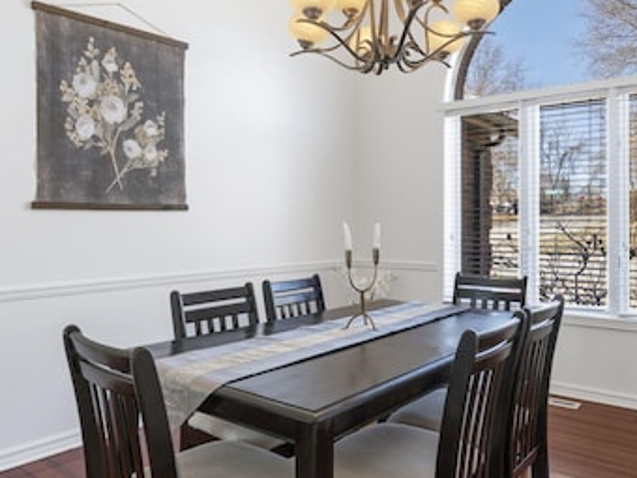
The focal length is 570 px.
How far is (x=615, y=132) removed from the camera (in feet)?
11.5

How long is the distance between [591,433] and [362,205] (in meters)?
2.50

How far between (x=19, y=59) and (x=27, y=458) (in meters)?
1.97

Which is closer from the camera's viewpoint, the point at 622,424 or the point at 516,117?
the point at 622,424

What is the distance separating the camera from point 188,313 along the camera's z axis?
247 centimetres

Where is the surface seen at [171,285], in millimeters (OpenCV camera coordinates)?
(-874, 284, 3570)

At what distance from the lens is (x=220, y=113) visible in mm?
3839

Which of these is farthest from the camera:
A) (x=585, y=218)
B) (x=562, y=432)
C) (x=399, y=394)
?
(x=585, y=218)

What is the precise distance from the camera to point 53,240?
121 inches

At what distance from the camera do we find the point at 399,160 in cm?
455

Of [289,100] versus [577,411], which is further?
[289,100]

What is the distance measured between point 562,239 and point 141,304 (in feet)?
9.08

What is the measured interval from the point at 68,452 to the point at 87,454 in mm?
1723

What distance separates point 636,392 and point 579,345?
0.43m

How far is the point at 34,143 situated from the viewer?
2990 mm

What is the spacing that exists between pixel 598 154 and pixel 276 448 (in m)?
2.82

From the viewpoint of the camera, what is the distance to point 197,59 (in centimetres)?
369

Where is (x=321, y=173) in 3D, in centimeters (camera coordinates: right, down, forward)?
(4, -52, 456)

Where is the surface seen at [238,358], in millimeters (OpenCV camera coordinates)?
(-254, 396, 1920)

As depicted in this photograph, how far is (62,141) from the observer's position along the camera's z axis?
3.07 meters

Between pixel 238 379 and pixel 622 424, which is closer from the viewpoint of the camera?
pixel 238 379

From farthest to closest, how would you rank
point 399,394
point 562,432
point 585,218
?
point 585,218 > point 562,432 > point 399,394

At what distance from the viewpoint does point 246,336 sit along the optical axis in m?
2.28
